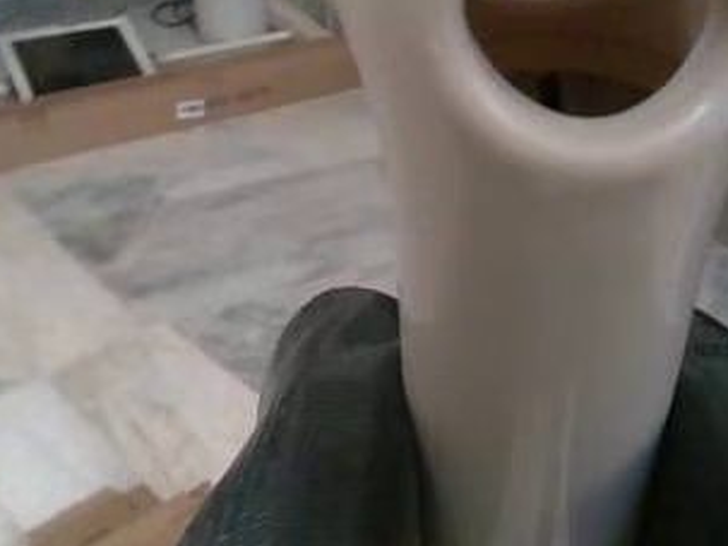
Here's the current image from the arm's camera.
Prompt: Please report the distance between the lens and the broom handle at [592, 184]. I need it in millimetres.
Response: 57 mm.

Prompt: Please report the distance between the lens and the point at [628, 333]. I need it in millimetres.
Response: 63 mm.

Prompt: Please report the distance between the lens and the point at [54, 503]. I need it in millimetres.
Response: 1062 mm.

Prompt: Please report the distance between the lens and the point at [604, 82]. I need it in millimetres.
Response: 66 mm.

